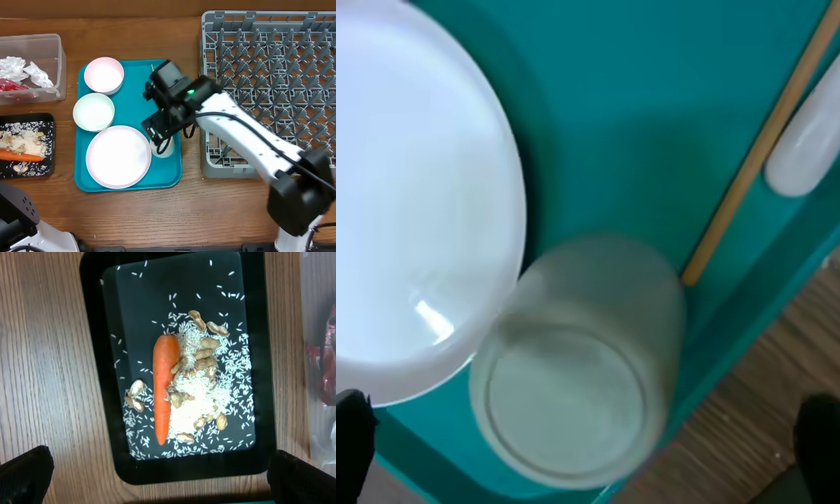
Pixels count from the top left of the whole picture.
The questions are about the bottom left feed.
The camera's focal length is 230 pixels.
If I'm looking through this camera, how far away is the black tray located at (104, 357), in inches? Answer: 10.9 in.
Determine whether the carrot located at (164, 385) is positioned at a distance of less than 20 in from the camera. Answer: Yes.
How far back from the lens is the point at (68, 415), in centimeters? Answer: 29.9 cm.
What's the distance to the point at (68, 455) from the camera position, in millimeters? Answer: 308 mm.
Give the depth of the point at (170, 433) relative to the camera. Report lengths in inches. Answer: 11.5 in.
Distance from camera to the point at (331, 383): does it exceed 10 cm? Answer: Yes.
